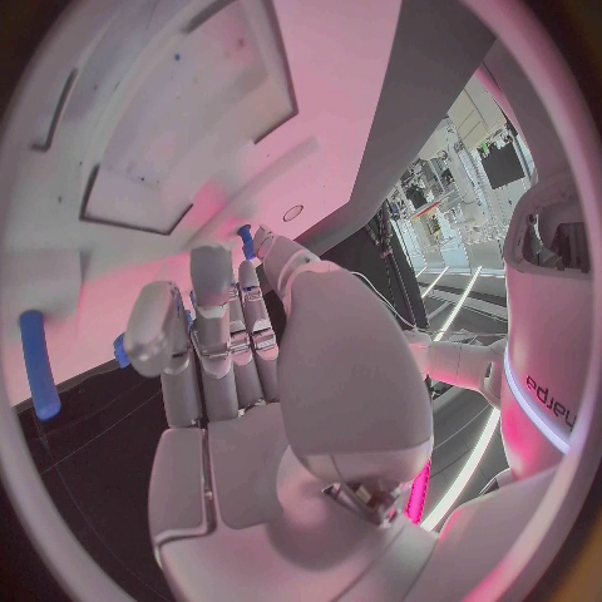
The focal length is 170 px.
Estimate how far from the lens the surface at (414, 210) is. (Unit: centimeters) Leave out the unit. 236.0
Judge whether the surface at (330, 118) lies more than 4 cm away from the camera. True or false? true
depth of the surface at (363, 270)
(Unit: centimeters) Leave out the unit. 65.8
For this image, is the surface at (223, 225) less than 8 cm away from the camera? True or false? false
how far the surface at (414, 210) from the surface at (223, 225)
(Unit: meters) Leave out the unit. 3.317
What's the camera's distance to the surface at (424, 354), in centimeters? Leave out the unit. 37.7
